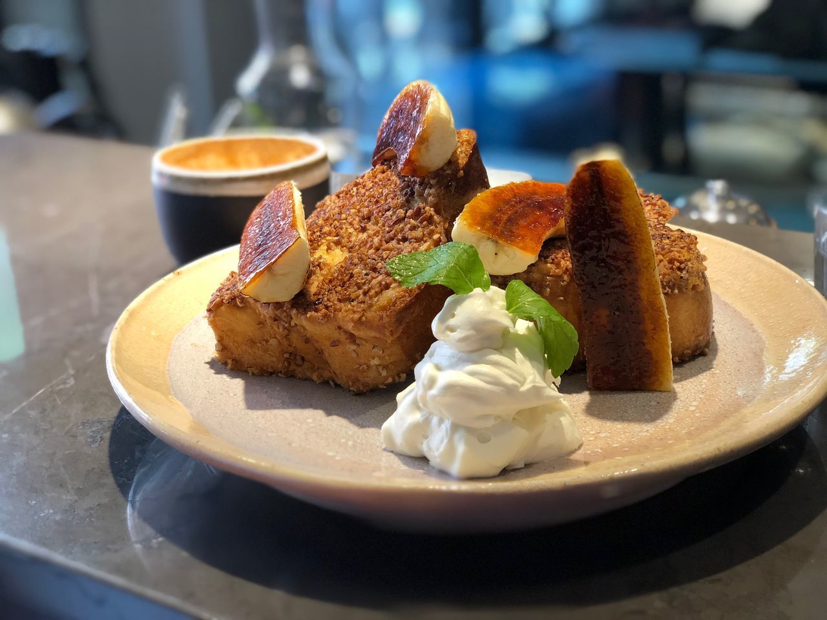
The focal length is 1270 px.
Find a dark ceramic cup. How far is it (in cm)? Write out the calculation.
Pixel: (228, 185)
Edge pixels: (157, 212), (325, 150)
Span in pixels = √((325 − 157)² + (212 − 150)²) = 179 px
Actual span ≈ 8.1 cm
Depth = focal length × actual span / span in pixels = 1270 × 8.1 / 179 = 57.5 cm
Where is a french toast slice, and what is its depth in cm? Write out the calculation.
Pixel: (353, 280)
Edge pixels: (249, 372), (480, 156)
Span in pixels = √((480 − 249)² + (372 − 156)²) = 316 px
Actual span ≈ 11.1 cm
Depth = focal length × actual span / span in pixels = 1270 × 11.1 / 316 = 44.6 cm
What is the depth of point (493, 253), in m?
0.426
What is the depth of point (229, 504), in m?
0.395
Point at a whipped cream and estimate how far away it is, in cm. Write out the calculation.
Pixel: (481, 393)
Edge pixels: (476, 476), (490, 288)
Span in pixels = √((490 − 476)² + (476 − 288)²) = 189 px
Actual span ≈ 5.6 cm
Depth = focal length × actual span / span in pixels = 1270 × 5.6 / 189 = 37.6 cm
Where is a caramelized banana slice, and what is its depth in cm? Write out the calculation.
Pixel: (617, 281)
Edge pixels: (596, 162), (637, 389)
Span in pixels = √((637 − 596)² + (389 − 162)²) = 231 px
Actual span ≈ 7.6 cm
Depth = focal length × actual span / span in pixels = 1270 × 7.6 / 231 = 41.8 cm
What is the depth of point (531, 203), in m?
0.446
